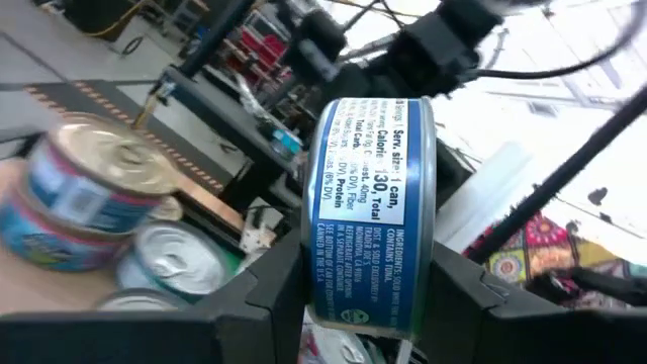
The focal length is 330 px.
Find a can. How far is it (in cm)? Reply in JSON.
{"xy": [369, 196], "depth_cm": 8.2}
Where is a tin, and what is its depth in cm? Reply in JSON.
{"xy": [174, 263], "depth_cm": 26.7}
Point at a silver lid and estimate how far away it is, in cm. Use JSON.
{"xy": [95, 142], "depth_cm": 22.6}
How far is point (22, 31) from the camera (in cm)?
256.7
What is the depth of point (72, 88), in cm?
245.7
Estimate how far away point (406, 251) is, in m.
0.080
